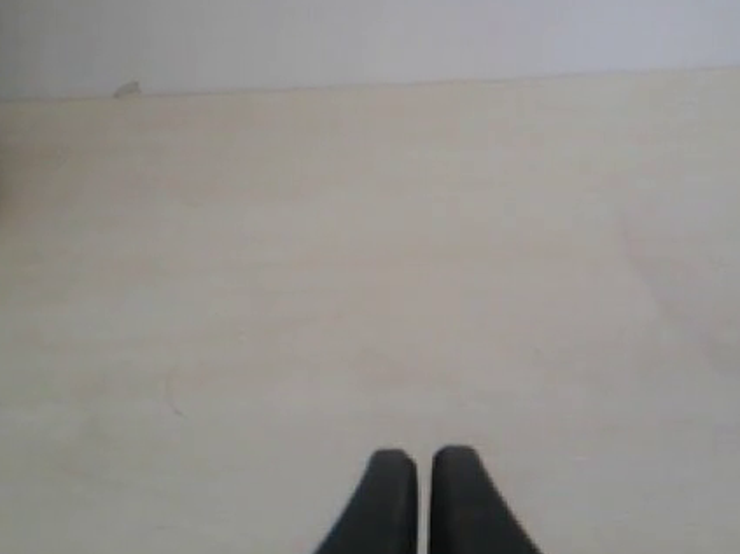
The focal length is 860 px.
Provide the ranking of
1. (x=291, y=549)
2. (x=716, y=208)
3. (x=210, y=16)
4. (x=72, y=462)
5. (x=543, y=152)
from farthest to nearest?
1. (x=210, y=16)
2. (x=543, y=152)
3. (x=716, y=208)
4. (x=72, y=462)
5. (x=291, y=549)

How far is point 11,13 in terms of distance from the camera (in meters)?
0.636

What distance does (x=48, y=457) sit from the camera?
1.188 feet

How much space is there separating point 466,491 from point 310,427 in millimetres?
264

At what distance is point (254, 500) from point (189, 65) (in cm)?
41.4

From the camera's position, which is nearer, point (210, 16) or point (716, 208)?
point (716, 208)

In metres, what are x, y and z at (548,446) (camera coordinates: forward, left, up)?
(0.338, -0.071, -0.067)

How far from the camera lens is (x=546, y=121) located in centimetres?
58.2

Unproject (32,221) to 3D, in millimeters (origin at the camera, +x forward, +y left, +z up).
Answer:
(526, 198, 33)

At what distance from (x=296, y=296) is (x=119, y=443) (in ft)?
0.377

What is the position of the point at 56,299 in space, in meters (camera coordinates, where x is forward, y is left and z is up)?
(0.456, 0.160, -0.012)

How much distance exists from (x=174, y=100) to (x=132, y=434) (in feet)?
1.178

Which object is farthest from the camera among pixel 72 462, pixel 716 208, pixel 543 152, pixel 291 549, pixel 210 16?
pixel 210 16

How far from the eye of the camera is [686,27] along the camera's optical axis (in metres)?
0.619

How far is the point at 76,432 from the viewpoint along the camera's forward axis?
372 mm

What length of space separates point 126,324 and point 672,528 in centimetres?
26.9

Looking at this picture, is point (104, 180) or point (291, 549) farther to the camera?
point (104, 180)

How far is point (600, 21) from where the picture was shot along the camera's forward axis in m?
0.620

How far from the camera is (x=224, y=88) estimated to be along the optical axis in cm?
66.4

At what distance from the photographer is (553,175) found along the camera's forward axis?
0.519 m

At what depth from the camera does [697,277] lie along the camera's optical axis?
0.421m

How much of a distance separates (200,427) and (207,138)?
0.285 m

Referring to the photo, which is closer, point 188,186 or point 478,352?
point 478,352
